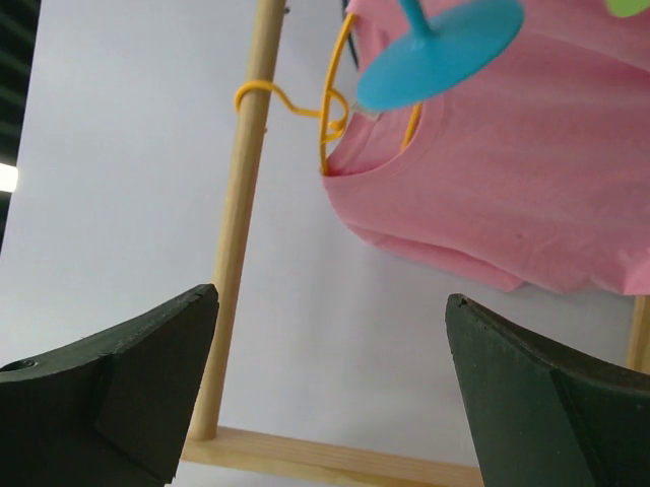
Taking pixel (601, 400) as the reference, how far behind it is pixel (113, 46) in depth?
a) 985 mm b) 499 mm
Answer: b
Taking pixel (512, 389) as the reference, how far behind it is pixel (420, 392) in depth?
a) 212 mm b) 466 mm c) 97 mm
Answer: b
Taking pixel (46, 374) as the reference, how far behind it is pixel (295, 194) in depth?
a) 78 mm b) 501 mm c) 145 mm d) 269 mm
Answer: b
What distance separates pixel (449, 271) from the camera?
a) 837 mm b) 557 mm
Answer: b
